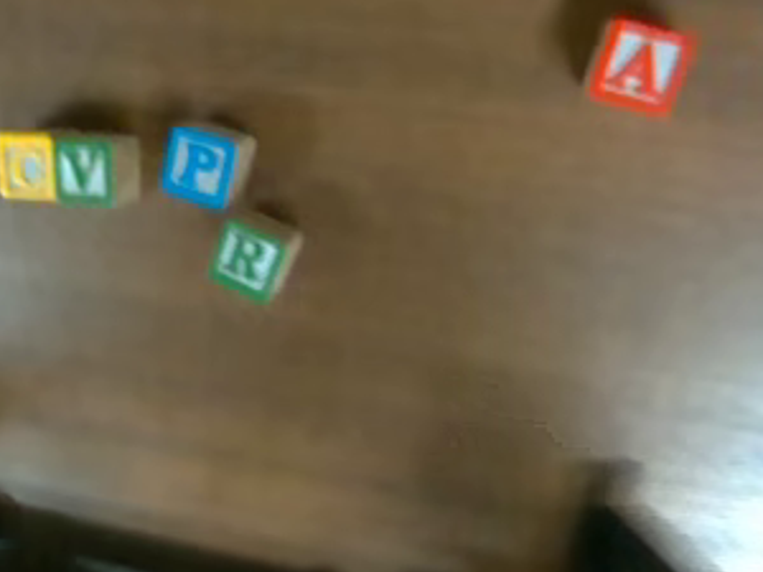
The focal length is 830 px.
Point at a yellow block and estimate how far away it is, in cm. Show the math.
Position in the image: (21, 146)
Opposite edges: (25, 133), (25, 199)
Apparent size = 199 − 133 = 66 px
Real size ≈ 3.1 cm
Distance = focal length × real size ÷ apparent size = 830 × 3.1 ÷ 66 = 39.0 cm
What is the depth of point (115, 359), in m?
0.437
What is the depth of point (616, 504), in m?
0.384
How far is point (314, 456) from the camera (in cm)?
42.0
